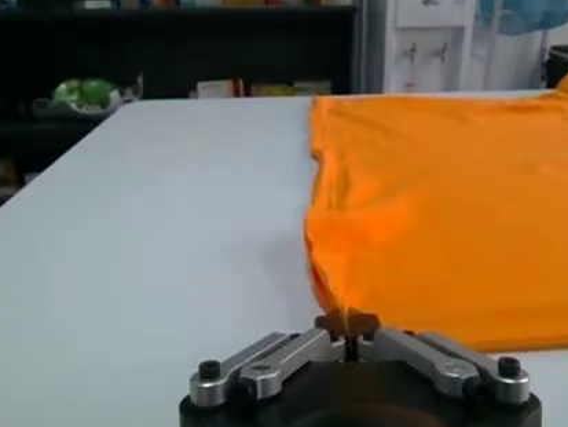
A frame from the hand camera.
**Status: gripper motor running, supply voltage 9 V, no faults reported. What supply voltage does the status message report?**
9 V

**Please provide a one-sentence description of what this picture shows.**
A robotic gripper is positioned at the edge of an orange garment lying on a white table, with dark shelves and a white water dispenser in the background.

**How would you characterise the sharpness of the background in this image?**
Somewhat blurry

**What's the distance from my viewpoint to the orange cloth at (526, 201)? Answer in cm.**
33.0 cm

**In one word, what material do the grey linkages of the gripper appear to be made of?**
Metal

